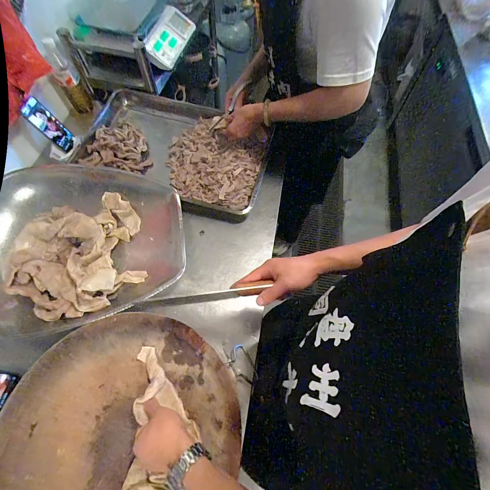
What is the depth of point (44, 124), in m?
0.73
